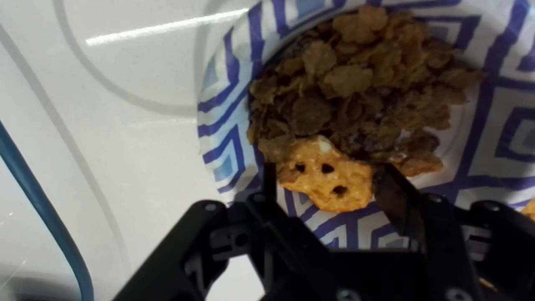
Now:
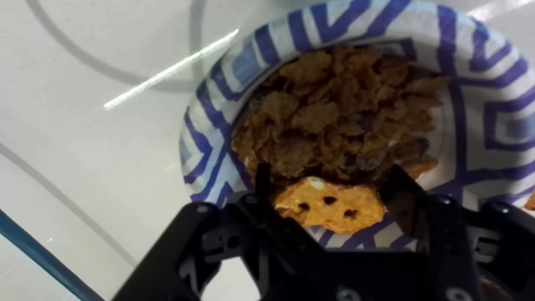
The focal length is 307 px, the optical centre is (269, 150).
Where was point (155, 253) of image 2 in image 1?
on the gripper
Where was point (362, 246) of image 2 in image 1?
[344, 227]
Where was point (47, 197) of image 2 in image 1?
[29, 97]
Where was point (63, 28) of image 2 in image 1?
out of view
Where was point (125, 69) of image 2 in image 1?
out of view
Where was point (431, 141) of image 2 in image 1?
[441, 140]
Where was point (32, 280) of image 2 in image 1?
out of view
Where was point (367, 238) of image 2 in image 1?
[351, 221]
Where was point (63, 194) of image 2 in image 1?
[49, 99]
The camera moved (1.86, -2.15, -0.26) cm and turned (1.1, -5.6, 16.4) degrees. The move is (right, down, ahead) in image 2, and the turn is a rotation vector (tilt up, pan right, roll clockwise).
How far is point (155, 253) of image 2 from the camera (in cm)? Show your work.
Same point in image 1: it moves with the camera, so can't triangulate
Depth by eye: about 9.2 cm
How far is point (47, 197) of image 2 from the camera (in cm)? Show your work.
Same point in image 1: (29, 97)
Lens distortion: small
With the camera's turn undone = (29, 97) rotated by (-1.1, 5.6, -16.4) degrees = (70, 167)
Parallax in y = 167 - 197 = -30 px
Pixels from centre = 167 - 150 = 17 px
Depth = (focal length * move down - pixels from centre * move ahead) / parallax = (307 * (-2.15) - 17 * (-0.26)) / (-30) = (-660.05 - (-4.42)) / (-30) = -655.63 / (-30) = 21.9 cm
